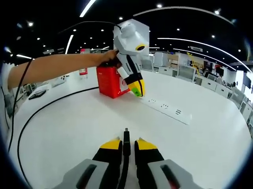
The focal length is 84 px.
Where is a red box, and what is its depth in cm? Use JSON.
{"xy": [112, 81], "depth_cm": 23.5}
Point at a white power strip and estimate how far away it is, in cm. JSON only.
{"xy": [168, 107], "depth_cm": 22.0}
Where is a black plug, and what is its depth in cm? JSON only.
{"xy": [126, 138], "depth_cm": 10.9}
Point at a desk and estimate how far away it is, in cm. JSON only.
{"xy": [71, 134], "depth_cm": 12.6}
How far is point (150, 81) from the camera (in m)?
0.465
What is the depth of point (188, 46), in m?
3.337
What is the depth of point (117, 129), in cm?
15.1
